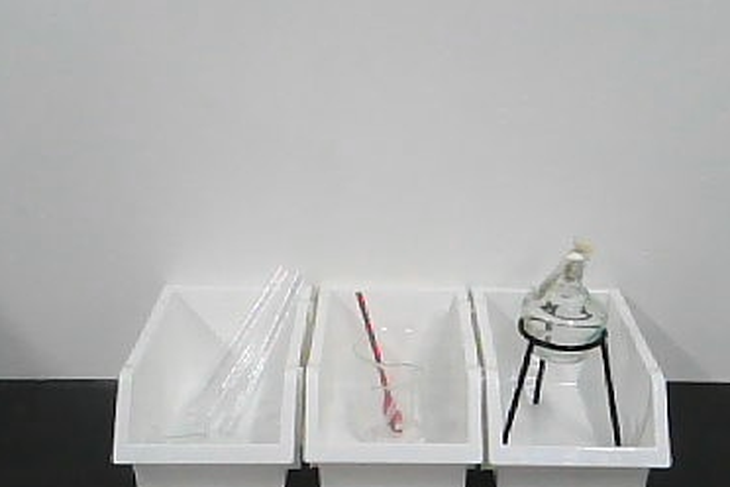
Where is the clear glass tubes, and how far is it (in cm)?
(252, 358), 99.8 cm
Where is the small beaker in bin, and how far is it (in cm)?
(403, 378), 100.1 cm
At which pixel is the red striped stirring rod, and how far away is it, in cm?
(395, 417), 96.0 cm
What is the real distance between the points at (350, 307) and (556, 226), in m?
0.227
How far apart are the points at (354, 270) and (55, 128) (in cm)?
32.6
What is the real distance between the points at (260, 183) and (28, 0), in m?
0.272
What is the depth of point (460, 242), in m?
0.990
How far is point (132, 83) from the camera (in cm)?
92.7
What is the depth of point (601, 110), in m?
0.935
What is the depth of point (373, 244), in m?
0.992
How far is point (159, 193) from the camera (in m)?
0.967
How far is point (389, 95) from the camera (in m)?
0.930
